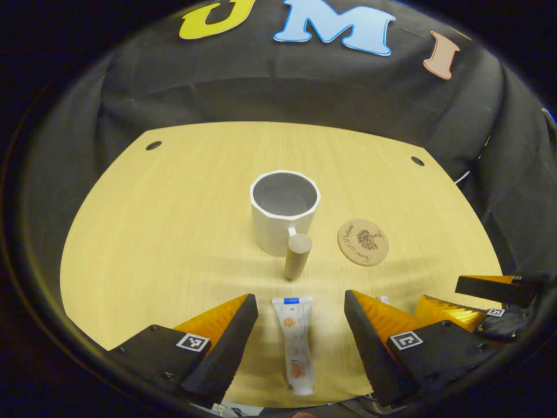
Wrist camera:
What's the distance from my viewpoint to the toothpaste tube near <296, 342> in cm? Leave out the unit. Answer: 17.5
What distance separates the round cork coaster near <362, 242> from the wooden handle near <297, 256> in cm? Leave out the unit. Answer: 16.5
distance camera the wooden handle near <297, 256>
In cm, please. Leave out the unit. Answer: 16.8
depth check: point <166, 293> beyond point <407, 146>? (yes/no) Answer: No.
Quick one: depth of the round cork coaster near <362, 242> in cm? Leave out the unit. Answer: 27.9
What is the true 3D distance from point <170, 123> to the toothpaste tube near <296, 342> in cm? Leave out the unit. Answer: 90.4
